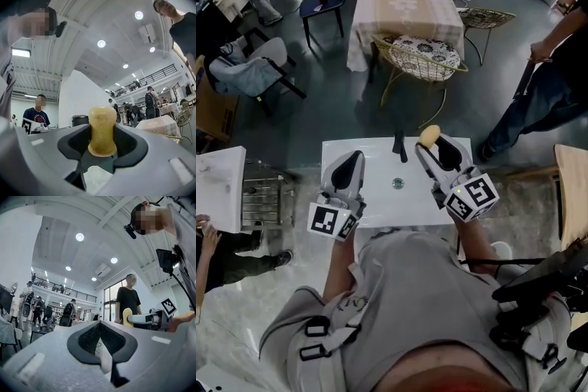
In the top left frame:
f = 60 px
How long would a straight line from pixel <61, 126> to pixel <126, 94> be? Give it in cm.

603.9 cm

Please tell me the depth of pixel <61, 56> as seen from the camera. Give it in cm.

128.0 cm

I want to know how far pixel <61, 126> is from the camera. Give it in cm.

134.4 cm

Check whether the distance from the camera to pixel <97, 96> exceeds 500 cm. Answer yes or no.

no

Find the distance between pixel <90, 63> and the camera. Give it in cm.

518.5 cm

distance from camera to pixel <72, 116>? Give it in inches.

74.2 in

